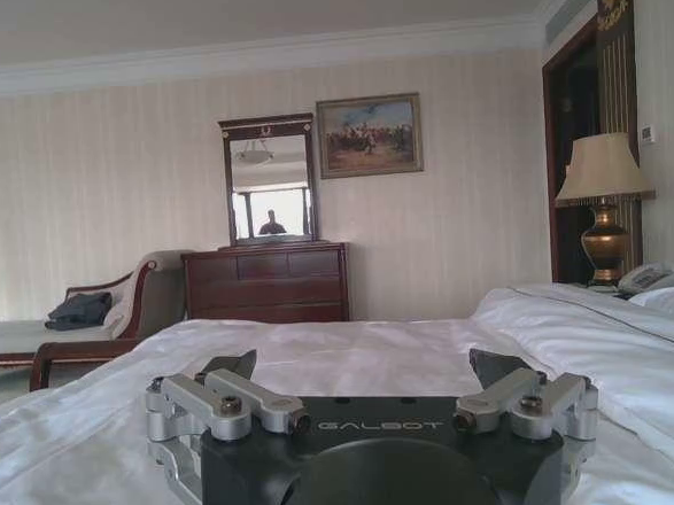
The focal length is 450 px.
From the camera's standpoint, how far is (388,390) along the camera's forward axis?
2.731ft

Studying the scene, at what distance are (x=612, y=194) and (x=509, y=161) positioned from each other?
149.2cm

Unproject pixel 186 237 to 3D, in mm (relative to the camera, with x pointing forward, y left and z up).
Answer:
(3669, 1221, 127)

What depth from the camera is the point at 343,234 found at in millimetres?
3571

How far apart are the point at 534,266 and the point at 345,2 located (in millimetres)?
2369

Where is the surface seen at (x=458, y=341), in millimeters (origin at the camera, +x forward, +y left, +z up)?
(1211, -330, -241)

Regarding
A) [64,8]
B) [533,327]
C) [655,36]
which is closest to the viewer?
[533,327]

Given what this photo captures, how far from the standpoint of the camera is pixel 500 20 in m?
3.390

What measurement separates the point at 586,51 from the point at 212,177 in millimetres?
2781

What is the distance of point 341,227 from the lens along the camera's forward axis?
3.571m

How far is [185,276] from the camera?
3243 mm

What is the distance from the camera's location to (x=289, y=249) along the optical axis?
10.226 ft

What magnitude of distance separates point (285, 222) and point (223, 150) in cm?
76.7

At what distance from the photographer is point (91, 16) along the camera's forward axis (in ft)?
9.795

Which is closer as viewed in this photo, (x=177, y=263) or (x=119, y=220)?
(x=177, y=263)

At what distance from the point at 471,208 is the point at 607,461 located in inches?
121.72

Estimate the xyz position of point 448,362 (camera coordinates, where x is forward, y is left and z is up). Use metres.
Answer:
(1.013, -0.253, -0.249)

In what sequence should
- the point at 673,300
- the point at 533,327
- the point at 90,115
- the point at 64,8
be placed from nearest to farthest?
1. the point at 533,327
2. the point at 673,300
3. the point at 64,8
4. the point at 90,115

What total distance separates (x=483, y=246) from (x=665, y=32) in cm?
180.1

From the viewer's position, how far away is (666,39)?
6.491 ft

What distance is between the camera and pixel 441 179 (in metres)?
3.496

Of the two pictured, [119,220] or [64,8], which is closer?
[64,8]

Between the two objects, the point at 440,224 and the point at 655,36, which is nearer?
the point at 655,36
